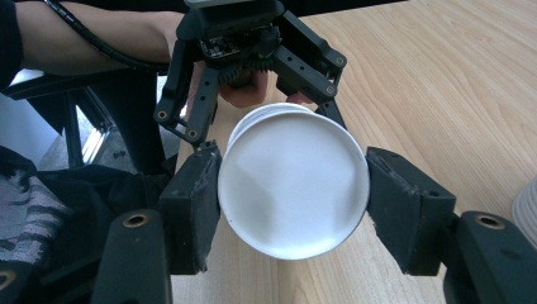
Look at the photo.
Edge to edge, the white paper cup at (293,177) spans 4.9cm.
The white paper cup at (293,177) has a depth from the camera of 9.1cm.
